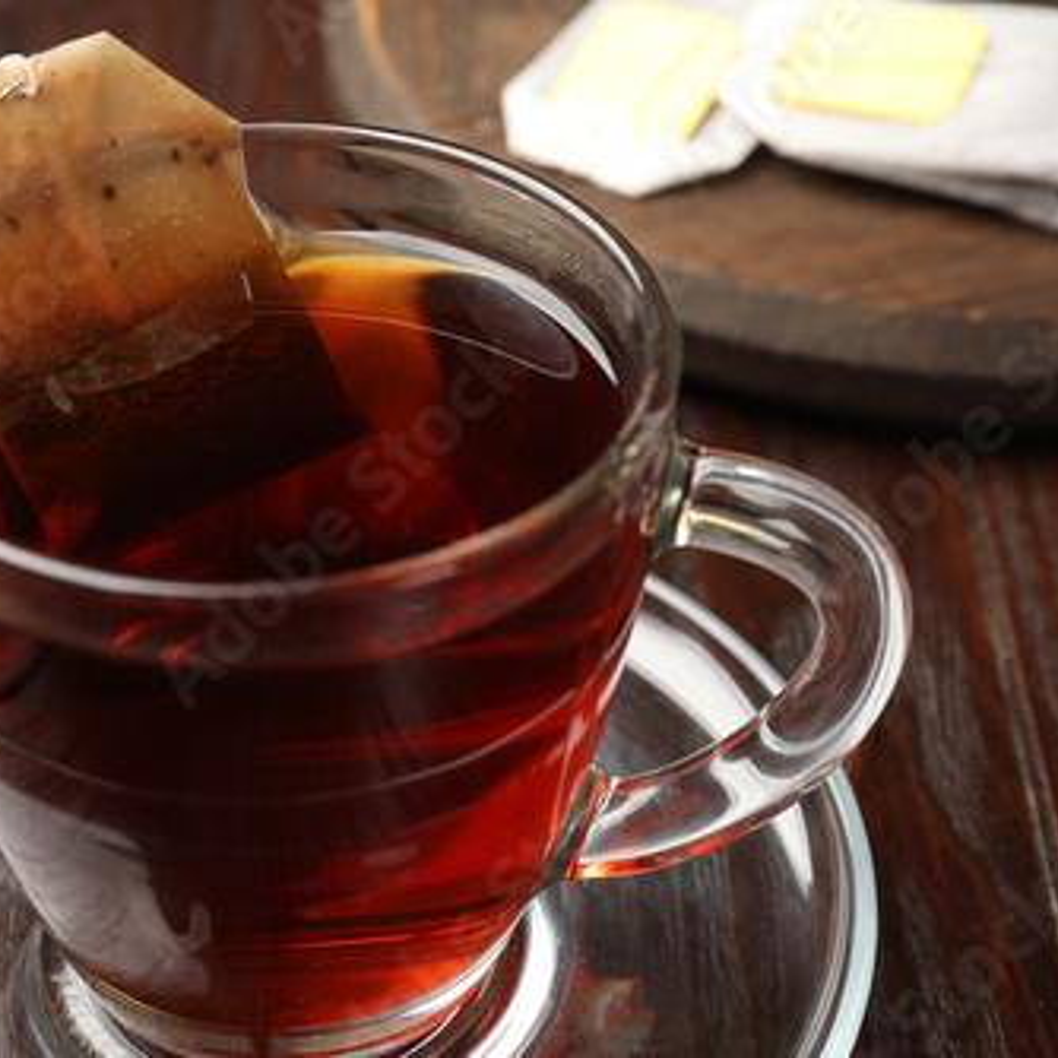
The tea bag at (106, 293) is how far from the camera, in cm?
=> About 27.7 cm.
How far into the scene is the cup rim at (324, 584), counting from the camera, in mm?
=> About 241 mm.
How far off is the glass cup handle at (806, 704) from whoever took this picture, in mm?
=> About 288 mm.
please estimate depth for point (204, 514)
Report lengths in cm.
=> About 28.3 cm.
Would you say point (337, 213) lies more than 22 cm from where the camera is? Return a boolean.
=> True
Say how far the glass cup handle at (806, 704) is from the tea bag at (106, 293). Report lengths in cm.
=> About 8.2 cm.
